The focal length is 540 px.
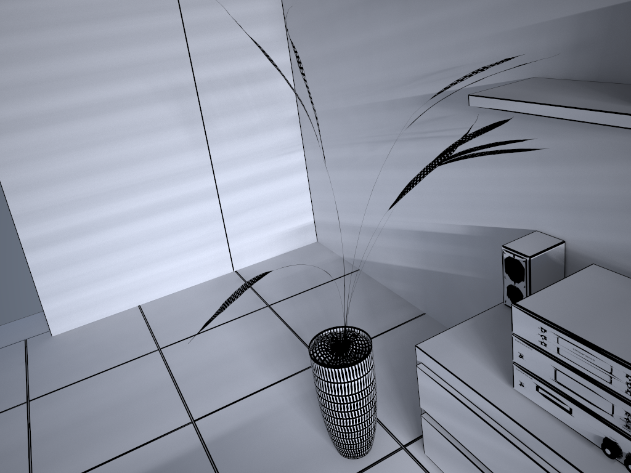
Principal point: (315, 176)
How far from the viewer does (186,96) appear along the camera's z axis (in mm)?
3038

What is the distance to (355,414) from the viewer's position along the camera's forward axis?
5.91 feet

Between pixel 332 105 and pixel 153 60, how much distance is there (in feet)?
3.26

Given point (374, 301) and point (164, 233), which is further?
point (164, 233)

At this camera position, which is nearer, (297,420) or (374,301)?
(297,420)

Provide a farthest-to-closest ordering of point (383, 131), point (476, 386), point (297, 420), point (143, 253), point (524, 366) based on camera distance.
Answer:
point (143, 253) → point (383, 131) → point (297, 420) → point (476, 386) → point (524, 366)

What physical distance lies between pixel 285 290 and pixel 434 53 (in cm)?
162

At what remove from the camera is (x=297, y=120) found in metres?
3.40

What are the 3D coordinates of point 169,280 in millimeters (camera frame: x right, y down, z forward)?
(-865, 620, 3225)

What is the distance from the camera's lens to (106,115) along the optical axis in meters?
2.86

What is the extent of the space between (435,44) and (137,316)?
2179mm

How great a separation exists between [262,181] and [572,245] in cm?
198

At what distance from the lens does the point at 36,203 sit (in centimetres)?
279

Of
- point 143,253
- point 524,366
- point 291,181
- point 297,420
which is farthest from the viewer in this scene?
point 291,181

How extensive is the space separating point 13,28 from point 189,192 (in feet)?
3.98

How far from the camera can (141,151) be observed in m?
2.99

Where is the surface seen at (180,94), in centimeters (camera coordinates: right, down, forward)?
(-75, -45, 302)

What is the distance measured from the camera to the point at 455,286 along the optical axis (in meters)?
2.42

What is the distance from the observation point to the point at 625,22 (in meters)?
1.44

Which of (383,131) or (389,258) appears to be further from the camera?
(389,258)

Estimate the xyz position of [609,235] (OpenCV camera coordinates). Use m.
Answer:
(0.90, 0.18, 1.66)

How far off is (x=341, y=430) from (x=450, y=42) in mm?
1436

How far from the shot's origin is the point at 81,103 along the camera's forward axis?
110 inches
